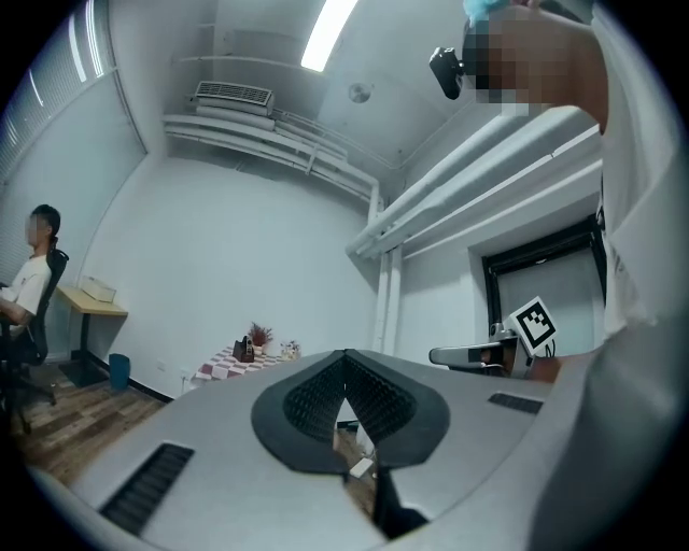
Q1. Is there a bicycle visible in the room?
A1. No, there is no bicycle visible in the room.

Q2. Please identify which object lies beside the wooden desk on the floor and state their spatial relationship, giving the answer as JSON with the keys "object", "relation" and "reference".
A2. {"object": "blue bin", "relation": "next to", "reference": "wooden desk"}

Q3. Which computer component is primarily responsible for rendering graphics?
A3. The graphics processing unit (GPU)

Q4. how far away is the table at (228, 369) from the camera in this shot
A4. 2.4 ft.

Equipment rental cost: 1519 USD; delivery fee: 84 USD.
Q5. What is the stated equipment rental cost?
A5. 1519 USD

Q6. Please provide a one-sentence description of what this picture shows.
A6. A fisheye view from a gripper with black jaws shows a white-walled room with overhead pipes, a person seated at the left, and another person close to the camera at the right.

